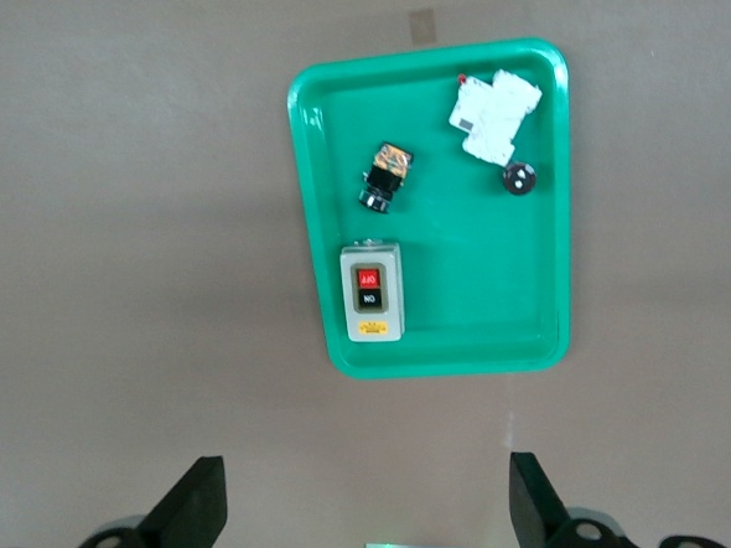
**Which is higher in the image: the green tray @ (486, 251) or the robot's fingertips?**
the green tray @ (486, 251)

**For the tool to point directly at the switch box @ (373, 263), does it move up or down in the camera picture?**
up

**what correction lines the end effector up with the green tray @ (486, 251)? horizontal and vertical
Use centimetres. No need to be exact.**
right by 10 cm and up by 6 cm

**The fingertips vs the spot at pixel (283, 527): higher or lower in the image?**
higher

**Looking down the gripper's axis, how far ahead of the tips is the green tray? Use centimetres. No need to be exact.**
about 35 cm

